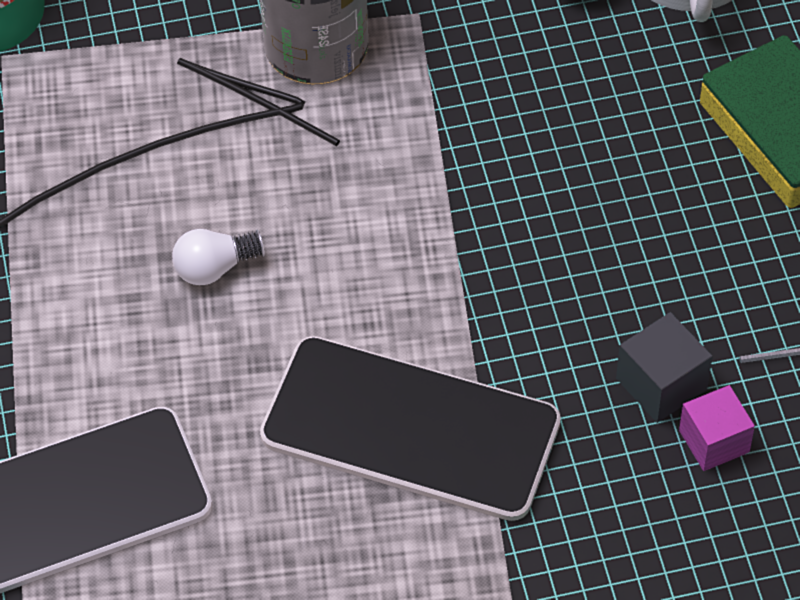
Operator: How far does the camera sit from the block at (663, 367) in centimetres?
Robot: approx. 142 cm
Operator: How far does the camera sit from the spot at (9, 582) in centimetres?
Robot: approx. 138 cm
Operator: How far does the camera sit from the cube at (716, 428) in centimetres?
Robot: approx. 140 cm
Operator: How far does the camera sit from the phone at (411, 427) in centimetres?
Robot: approx. 143 cm
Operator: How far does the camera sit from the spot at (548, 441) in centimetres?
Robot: approx. 142 cm
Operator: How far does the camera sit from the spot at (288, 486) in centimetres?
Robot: approx. 142 cm
